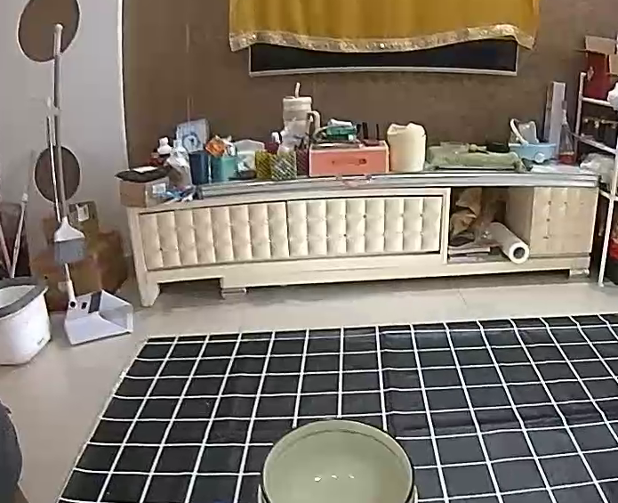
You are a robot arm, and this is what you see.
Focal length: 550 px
Operator: Is the white bucket at [5, 320] at less than 200 cm from the camera?
Robot: yep
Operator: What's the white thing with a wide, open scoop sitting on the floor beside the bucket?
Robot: A dustpan
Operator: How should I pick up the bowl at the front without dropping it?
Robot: Grip it firmly by the rim or sides and keep it level as you lift.
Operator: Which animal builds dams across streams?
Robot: The beaver
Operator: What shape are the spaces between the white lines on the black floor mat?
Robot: Squares
